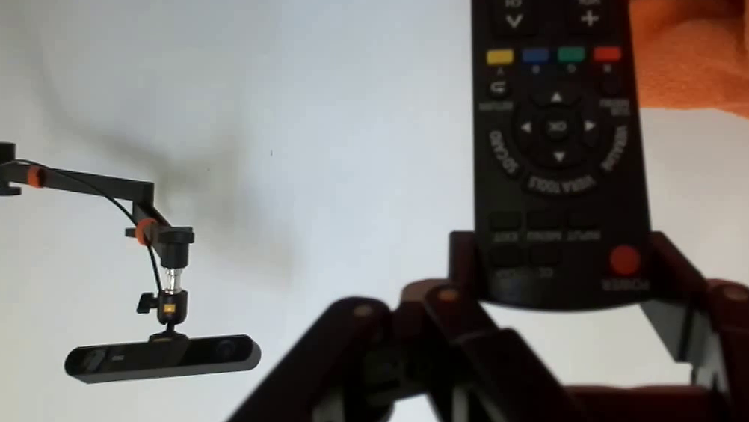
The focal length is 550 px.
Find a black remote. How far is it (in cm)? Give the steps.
Location: (559, 156)
Edges: (473, 123), (638, 118)
Apparent span = sqrt((638 - 473)**2 + (123 - 118)**2) = 165 px
Real span ~ 4.6 cm
Depth = focal length * real span / apparent span = 550 * 4.6 / 165 = 15.3 cm
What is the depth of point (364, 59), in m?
0.59
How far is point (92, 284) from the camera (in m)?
0.81
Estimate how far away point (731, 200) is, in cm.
45.3
